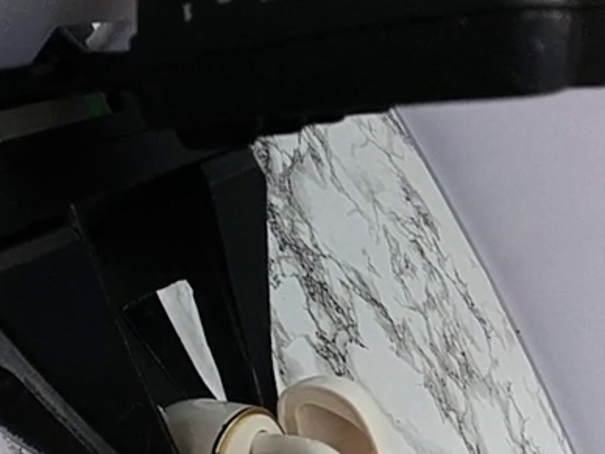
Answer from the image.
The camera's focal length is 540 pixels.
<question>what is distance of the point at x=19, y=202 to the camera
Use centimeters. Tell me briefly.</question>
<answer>In camera coordinates, the point at x=19, y=202 has a depth of 7.0cm.</answer>
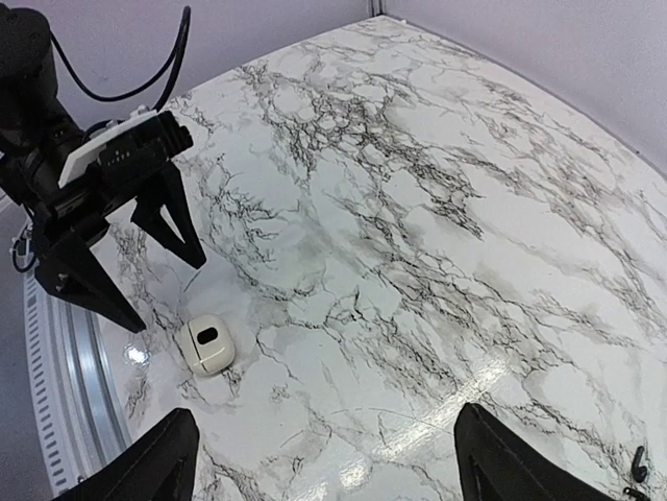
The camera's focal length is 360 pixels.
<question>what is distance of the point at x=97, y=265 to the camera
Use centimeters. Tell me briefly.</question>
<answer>In camera coordinates, the point at x=97, y=265 has a depth of 18.8cm.</answer>
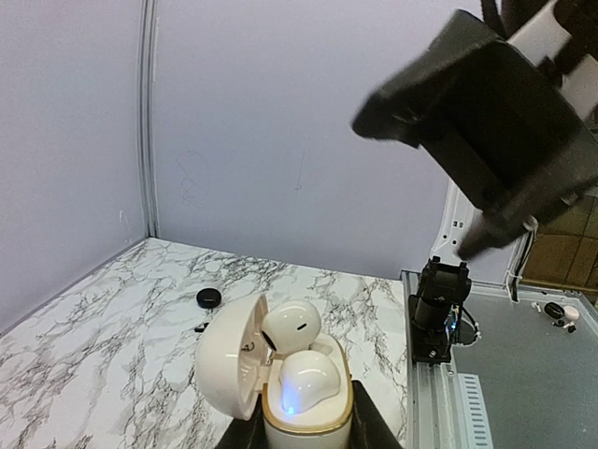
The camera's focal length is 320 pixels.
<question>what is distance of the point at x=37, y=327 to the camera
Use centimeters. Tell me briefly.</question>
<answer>In camera coordinates, the point at x=37, y=327 has a depth of 43.1cm.</answer>
